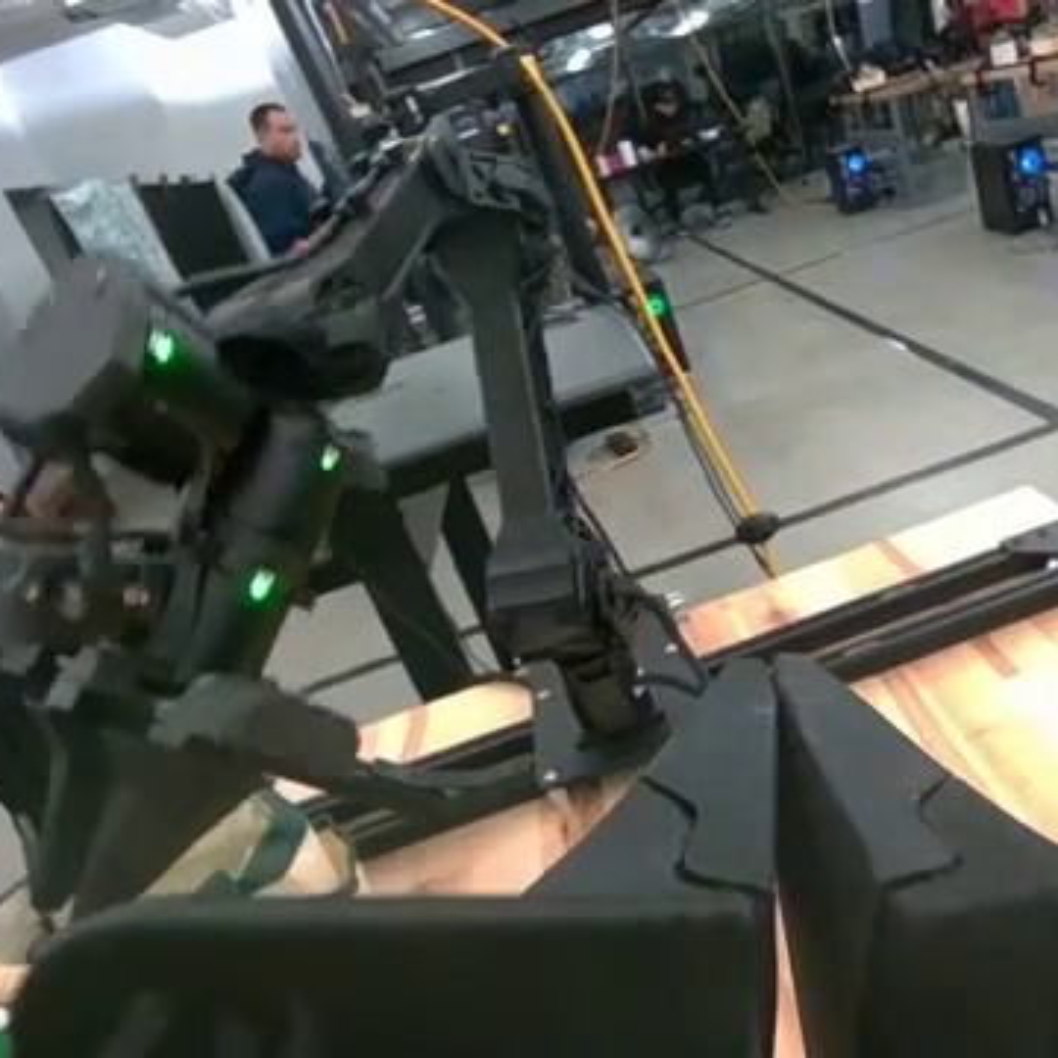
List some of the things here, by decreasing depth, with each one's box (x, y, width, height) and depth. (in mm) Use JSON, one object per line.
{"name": "black table", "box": [602, 126, 153, 91], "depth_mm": 6486}
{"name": "black box", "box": [826, 144, 59, 71], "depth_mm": 6277}
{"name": "black box", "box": [970, 138, 82, 97], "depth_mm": 4887}

